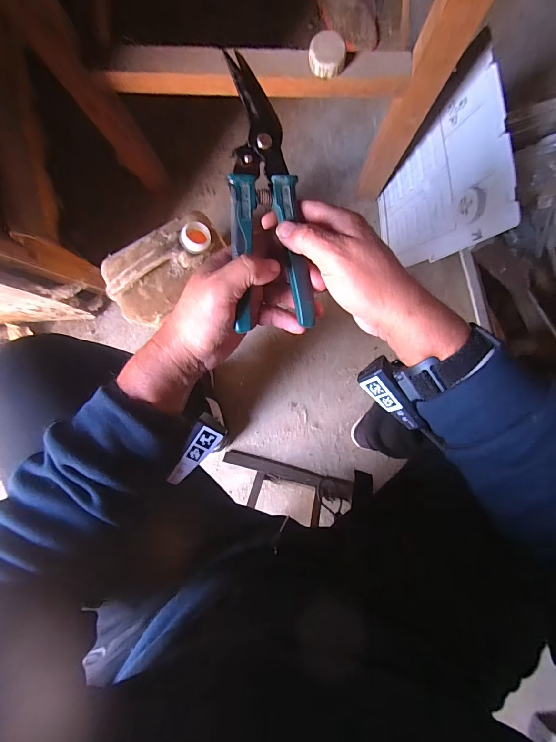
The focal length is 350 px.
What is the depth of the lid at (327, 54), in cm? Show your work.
Edges: (327, 29), (327, 79)
Physical span ~ 6.1 cm
Span in the image = 79 - 29 = 50 px
Distance = focal length * physical span / span in the image = 350 * 6.1 / 50 = 42.7 cm
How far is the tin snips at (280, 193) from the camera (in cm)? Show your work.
Edges: (234, 50), (249, 332)
Physical span ~ 23.3 cm
Span in the image = sqrt((249 - 234)**2 + (332 - 50)**2) = 282 px
Distance = focal length * physical span / span in the image = 350 * 23.3 / 282 = 28.9 cm
